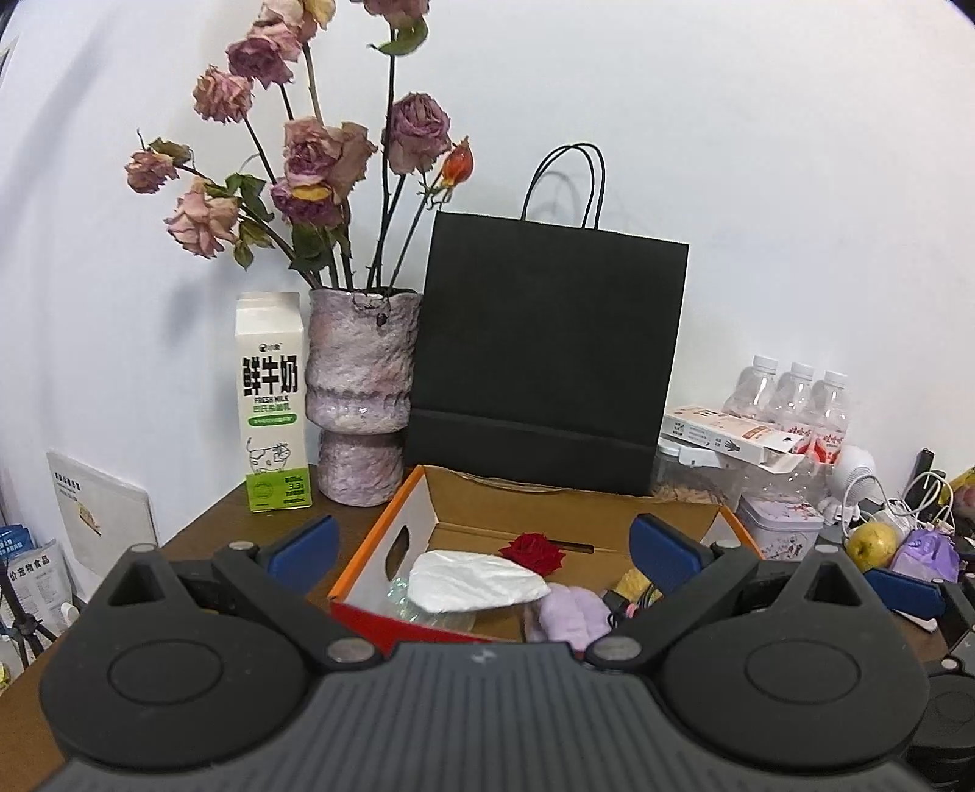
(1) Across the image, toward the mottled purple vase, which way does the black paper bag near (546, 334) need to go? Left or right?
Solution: Left.
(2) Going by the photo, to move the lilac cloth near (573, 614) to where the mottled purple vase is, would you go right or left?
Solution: Left.
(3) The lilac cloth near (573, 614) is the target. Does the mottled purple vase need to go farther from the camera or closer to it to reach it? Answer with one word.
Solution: Closer.
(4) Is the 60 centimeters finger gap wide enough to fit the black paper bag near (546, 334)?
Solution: Yes.
